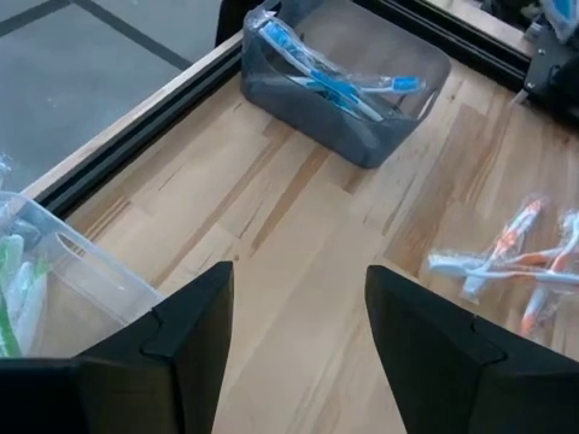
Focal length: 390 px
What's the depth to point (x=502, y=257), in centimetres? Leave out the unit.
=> 39.0
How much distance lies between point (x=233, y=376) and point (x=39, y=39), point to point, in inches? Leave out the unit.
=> 72.1
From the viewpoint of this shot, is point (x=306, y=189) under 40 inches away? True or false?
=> True
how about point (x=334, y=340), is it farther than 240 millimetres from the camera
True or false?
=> True
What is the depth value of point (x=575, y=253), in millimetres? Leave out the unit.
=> 418
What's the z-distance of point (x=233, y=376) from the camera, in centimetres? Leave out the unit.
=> 27.6
